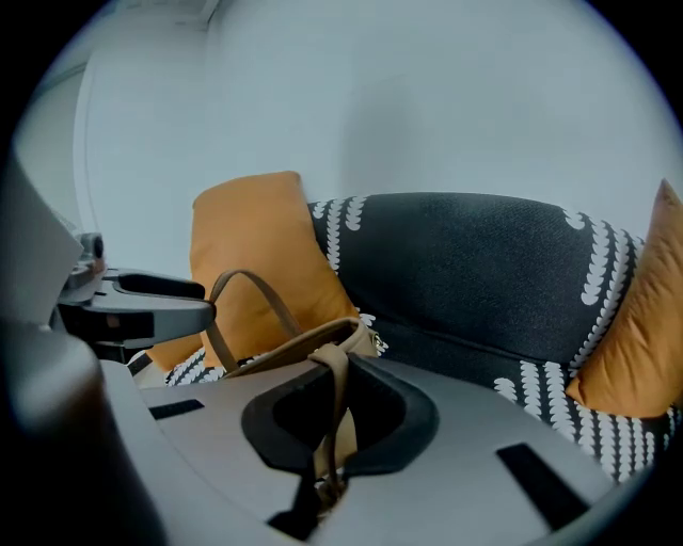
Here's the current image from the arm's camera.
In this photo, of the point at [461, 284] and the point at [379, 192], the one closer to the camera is the point at [461, 284].
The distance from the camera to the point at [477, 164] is twenty-four centimetres.
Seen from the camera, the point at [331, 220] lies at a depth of forty-six centimetres.
